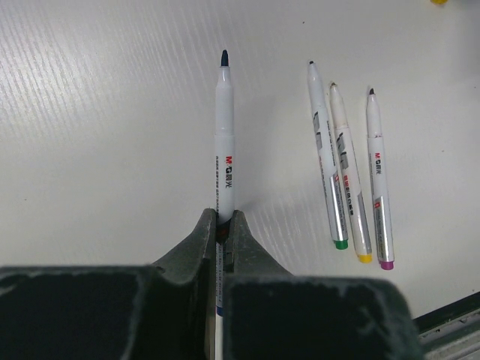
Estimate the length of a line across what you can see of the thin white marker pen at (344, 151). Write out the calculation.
Actual size ≈ 13.0 cm
Endpoints: (333, 82), (364, 263)
Size in pixels = √((364 - 333)² + (263 - 82)²) = 184 px
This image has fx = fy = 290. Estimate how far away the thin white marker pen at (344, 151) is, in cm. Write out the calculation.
Distance from the camera = focal length × actual size / size in pixels = 290 × 13.0 / 184 = 20.5 cm
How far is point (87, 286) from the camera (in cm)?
3.3
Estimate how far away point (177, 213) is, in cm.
18.8
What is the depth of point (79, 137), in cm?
17.1
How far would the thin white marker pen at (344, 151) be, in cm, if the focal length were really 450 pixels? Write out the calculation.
Distance from the camera = focal length × actual size / size in pixels = 450 × 13.0 / 184 = 31.8 cm
